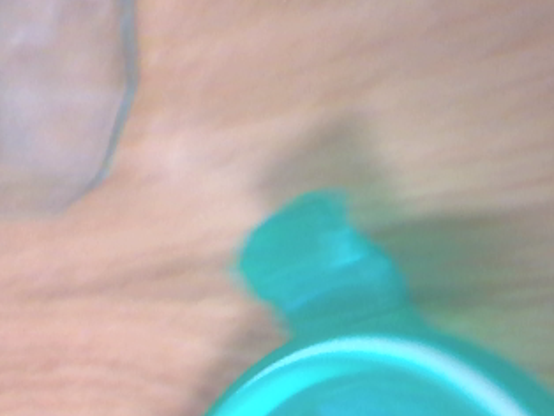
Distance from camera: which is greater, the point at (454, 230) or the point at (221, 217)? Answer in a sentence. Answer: Of the point at (454, 230) and the point at (221, 217), the one farther from the camera is the point at (221, 217).
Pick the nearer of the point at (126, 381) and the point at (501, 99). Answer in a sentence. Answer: Between the point at (126, 381) and the point at (501, 99), the one that comes first in depth is the point at (501, 99).
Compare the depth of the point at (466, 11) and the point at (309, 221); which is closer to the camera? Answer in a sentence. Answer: Between the point at (466, 11) and the point at (309, 221), the one that comes first in depth is the point at (466, 11).
